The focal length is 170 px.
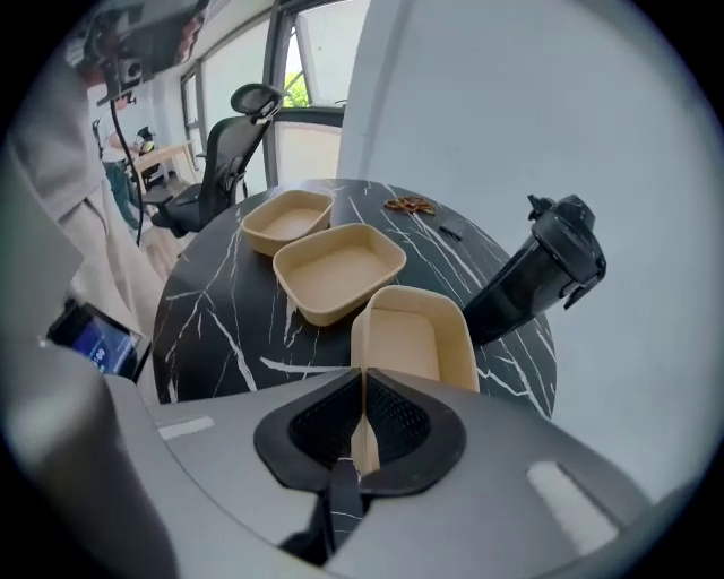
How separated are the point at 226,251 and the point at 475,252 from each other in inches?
21.37

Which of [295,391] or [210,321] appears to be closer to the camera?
[295,391]

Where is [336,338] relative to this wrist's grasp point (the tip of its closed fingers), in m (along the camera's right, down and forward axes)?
(-0.026, 0.010, 0.093)

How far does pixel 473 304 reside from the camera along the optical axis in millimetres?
229

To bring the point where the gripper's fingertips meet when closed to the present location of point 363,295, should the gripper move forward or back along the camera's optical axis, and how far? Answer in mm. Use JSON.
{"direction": "forward", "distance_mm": 93}

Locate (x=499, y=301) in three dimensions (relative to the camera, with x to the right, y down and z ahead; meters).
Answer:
(0.173, 0.019, 0.184)

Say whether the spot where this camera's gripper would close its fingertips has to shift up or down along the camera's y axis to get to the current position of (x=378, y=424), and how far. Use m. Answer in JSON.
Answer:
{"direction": "down", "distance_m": 0.034}

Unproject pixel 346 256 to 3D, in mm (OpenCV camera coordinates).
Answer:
(-28, -49, 274)

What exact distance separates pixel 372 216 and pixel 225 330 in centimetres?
36.7

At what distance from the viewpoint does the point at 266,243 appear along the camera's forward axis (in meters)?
0.232

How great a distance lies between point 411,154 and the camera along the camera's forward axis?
0.496 metres

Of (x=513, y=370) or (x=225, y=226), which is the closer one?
(x=513, y=370)

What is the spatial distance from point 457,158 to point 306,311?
620 mm

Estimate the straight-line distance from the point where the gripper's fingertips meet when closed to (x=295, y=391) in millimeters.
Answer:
43

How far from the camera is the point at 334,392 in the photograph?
3.04 inches

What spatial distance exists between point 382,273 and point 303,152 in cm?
130.7

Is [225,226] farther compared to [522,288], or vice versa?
[225,226]

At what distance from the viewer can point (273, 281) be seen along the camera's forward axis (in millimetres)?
232

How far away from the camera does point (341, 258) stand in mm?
269

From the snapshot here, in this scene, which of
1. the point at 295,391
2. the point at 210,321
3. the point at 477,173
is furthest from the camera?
the point at 477,173

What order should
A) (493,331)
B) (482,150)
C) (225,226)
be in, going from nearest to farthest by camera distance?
(493,331), (225,226), (482,150)

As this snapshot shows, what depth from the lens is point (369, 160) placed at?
579mm

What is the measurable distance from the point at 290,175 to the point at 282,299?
57.94 inches

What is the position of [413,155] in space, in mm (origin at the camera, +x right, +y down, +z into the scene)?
(172, -454, 495)

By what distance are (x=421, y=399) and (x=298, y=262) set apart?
22.3 centimetres

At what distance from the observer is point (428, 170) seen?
19.84 inches

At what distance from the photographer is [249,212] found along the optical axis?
1.078 feet
